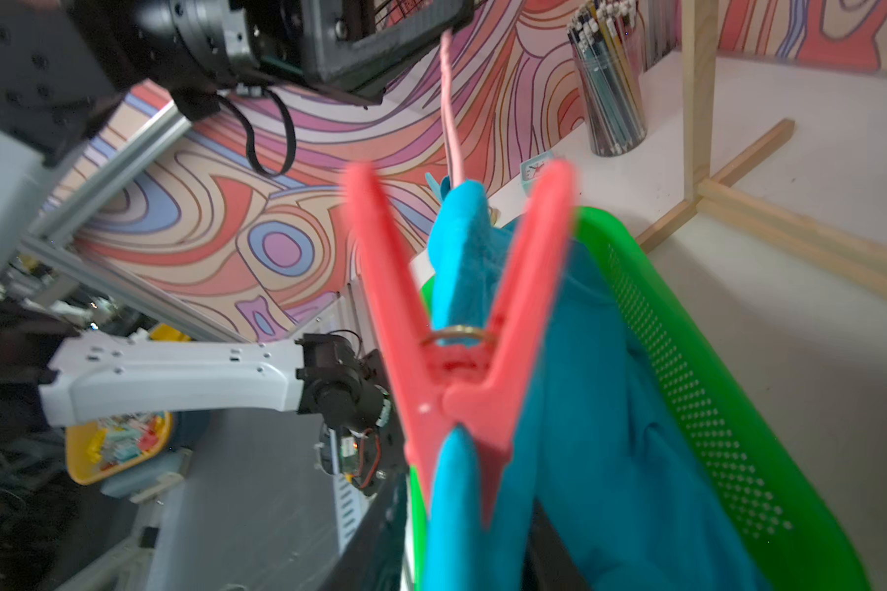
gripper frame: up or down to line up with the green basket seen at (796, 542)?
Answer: down
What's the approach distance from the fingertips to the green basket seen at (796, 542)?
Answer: 50 millimeters
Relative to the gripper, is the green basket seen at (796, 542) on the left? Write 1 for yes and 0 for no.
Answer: 0
